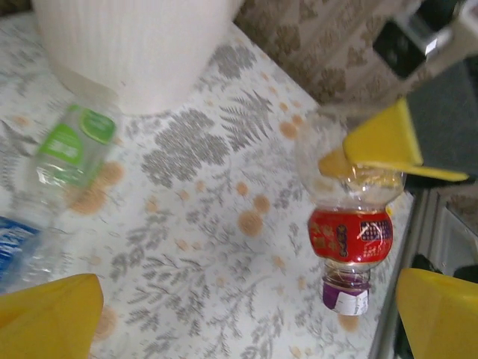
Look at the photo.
I need the length of the red label.
~0.054 m
Teleop here, how wide is the red label so I can set the jaws?
~0.032 m
What's the depth to the red label?
~0.190 m
